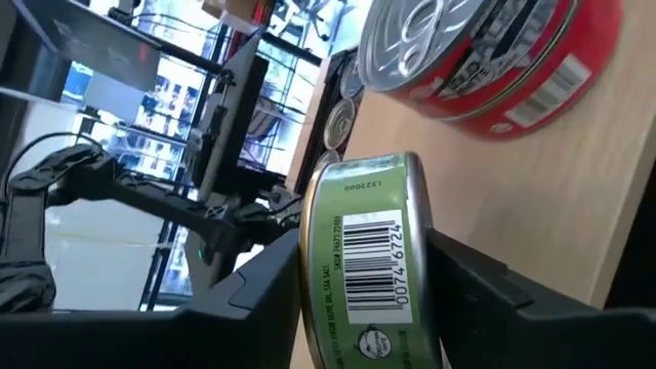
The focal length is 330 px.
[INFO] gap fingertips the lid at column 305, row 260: 2.8 cm.
